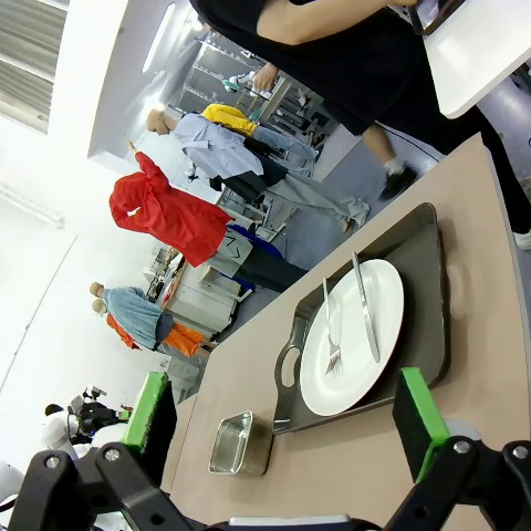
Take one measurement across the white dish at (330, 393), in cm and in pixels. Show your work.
Real size ≈ 25.6 cm
Opposite edges: (318, 414), (386, 261)
Apparent size = √((386 - 318)² + (414 - 261)²) = 167 px
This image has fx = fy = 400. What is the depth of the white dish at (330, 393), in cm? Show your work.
Distance from the camera = focal length · real size / apparent size = 400 · 25.6 / 167 = 61.3 cm
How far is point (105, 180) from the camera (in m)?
4.342
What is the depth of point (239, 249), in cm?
270.6
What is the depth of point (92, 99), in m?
3.369
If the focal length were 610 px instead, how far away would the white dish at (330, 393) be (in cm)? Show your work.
Distance from the camera = focal length · real size / apparent size = 610 · 25.6 / 167 = 93.5 cm
